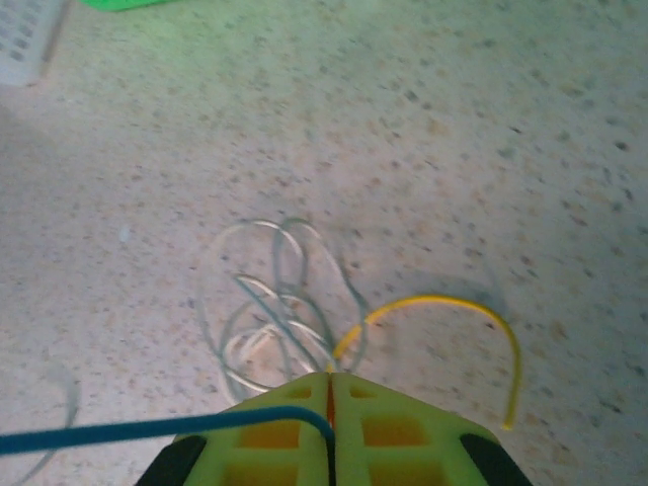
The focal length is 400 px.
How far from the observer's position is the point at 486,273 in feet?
0.368

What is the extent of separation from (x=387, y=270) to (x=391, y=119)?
0.054 m

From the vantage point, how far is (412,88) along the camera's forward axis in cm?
13.8

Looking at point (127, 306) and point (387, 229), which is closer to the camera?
point (387, 229)

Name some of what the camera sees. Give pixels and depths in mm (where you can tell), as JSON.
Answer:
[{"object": "yellow strand", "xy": [447, 301]}, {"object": "table", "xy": [455, 120], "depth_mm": 127}, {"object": "blue strand", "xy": [122, 433]}]

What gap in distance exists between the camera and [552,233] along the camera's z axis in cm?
10.5

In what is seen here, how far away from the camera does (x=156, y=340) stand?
18.1 centimetres

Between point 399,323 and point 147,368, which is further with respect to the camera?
point 147,368

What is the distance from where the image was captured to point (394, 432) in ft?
0.238

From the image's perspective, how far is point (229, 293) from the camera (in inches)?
6.43

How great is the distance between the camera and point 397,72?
0.143m

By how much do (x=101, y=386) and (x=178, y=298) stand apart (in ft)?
0.220

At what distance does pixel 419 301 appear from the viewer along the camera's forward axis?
120mm

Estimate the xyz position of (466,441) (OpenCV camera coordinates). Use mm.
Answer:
(22, 30, 61)

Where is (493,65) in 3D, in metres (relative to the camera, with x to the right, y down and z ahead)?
(0.053, -0.057, 0.124)

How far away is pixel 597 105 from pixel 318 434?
0.110 m

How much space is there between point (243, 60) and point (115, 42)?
5.54 inches

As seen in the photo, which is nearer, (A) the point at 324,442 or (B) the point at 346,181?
(A) the point at 324,442
